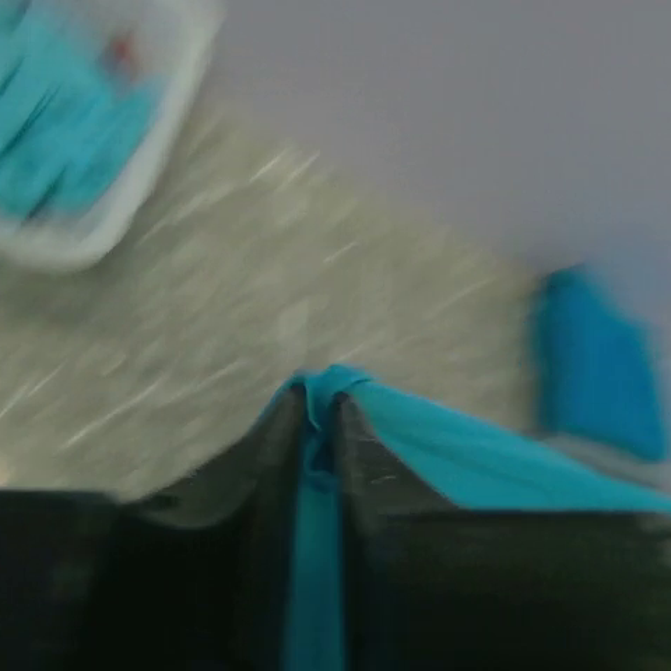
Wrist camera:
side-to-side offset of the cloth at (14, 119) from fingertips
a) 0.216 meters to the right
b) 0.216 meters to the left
b) 0.216 meters to the left
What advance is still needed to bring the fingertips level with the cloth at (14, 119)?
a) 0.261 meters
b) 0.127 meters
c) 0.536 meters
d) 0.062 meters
a) 0.261 meters
